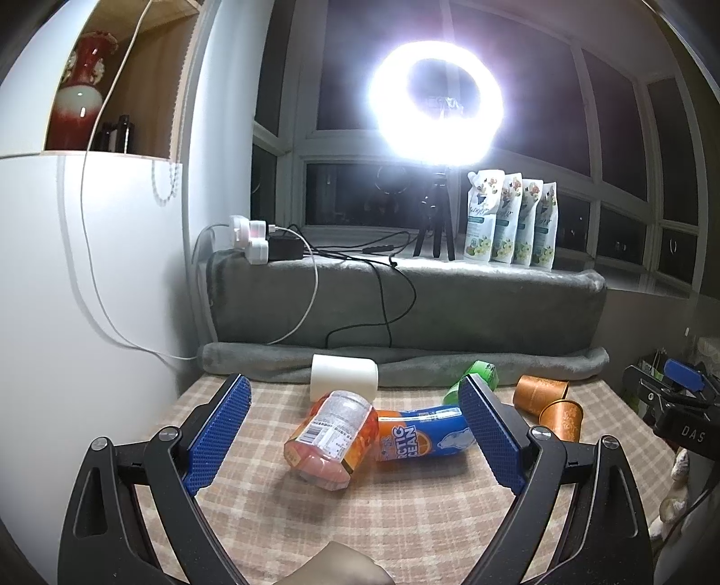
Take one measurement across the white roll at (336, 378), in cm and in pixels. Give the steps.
Actual size ≈ 9.4 cm
Edge pixels: (310, 378), (377, 378)
Size in pixels = 377 - 310 = 67 px
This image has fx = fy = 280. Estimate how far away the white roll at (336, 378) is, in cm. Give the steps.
Distance = focal length · actual size / size in pixels = 280 · 9.4 / 67 = 39.3 cm
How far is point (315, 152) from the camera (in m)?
1.049
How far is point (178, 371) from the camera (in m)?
0.436
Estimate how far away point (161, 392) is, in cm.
37.8
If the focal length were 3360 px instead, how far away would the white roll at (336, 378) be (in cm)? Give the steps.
Distance = focal length · actual size / size in pixels = 3360 · 9.4 / 67 = 471.4 cm
